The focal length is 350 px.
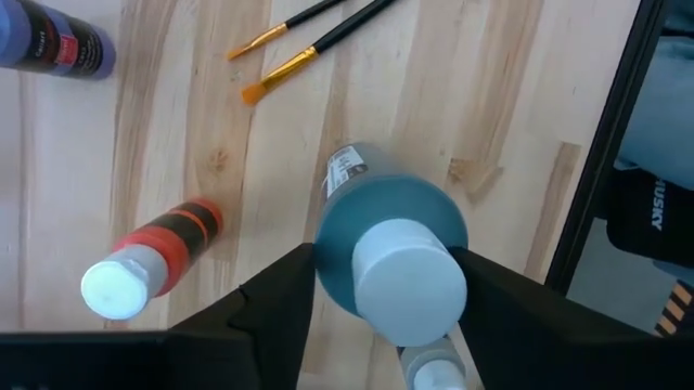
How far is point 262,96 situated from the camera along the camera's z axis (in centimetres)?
22.2

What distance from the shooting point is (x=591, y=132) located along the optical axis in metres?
0.243

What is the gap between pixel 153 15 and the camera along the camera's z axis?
20.8 centimetres

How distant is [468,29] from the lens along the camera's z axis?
0.222 m

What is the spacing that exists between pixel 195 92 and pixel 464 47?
0.569 ft

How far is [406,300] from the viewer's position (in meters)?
0.083

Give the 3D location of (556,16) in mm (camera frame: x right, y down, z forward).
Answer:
(133, -117, 224)

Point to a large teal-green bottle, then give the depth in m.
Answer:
(390, 232), 0.092 m

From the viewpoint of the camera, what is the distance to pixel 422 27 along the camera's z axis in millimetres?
220

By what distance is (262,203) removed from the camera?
239 millimetres

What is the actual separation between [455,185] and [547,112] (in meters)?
0.079

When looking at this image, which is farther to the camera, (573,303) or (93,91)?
(93,91)

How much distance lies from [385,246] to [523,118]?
19.9 centimetres

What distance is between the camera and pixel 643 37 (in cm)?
23.0

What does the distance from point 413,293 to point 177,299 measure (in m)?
0.225

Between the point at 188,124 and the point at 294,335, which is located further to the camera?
the point at 188,124

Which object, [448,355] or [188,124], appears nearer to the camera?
[448,355]

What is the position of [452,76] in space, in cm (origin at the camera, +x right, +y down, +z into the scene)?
(6.7, -7.9, 22.8)
